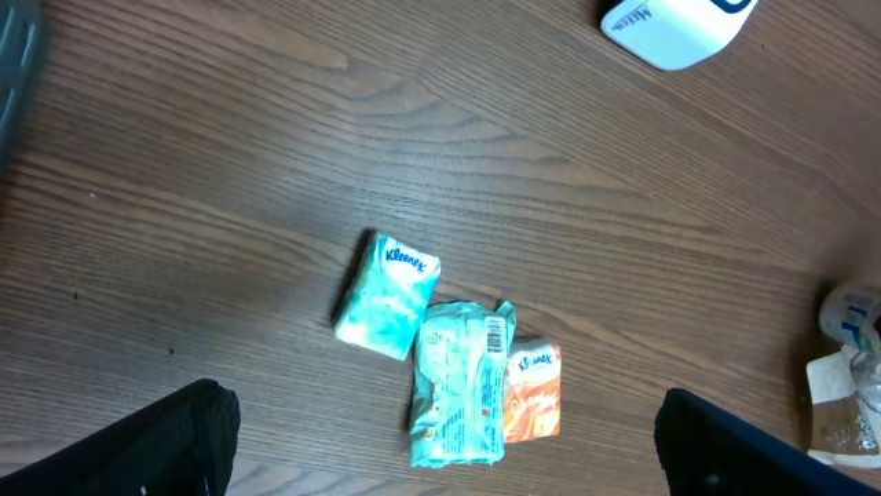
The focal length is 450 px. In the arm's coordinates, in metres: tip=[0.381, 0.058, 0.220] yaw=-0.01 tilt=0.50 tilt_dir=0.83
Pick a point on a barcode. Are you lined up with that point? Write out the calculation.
Barcode: pixel (493, 323)
Where the gripper would land: (327, 266)
Gap right in the image ≈ 0.116 m
Gap up in the image ≈ -0.043 m
Image right, in the arm's axes = (cos(yaw), sin(yaw)) = (cos(-0.01), sin(-0.01)) = (1.000, -0.010)
Image up, in the arm's axes = (-sin(yaw), cos(yaw)) = (0.010, 1.000)
Move = gap right × image right + gap up × image up = 0.116 × (1.000, -0.010) + (-0.043) × (0.010, 1.000) = (0.116, -0.044) m
Goal = tip + move = (0.381, 0.058) + (0.116, -0.044) = (0.497, 0.014) m
Length of the move = √(0.116² + (-0.044)²) = 0.124 m
Lined up (within 0.02 m)? 0.124 ≥ 0.02, so no
